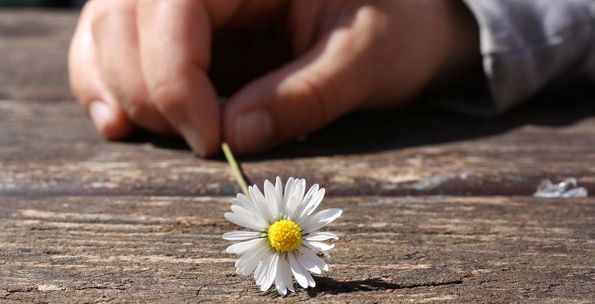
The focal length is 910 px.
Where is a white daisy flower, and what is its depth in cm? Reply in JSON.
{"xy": [281, 234], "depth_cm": 16.8}
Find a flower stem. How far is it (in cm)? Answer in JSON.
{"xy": [235, 168], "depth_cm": 20.7}
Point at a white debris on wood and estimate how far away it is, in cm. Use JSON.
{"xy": [560, 189], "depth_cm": 20.9}
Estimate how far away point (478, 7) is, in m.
0.27
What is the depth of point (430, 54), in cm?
26.4
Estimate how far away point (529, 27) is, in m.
0.28
